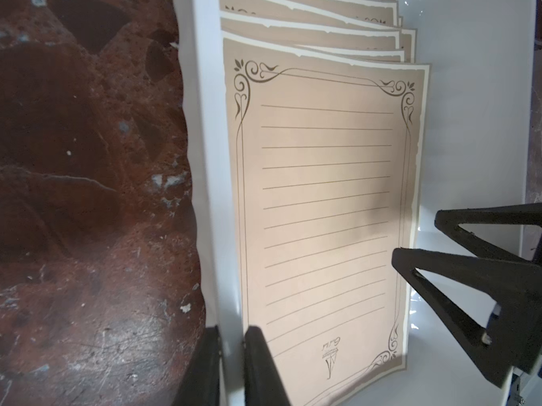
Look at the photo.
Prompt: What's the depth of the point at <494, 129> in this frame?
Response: 22.0 cm

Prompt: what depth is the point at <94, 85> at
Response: 11.3 cm

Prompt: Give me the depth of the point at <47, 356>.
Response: 11.6 cm

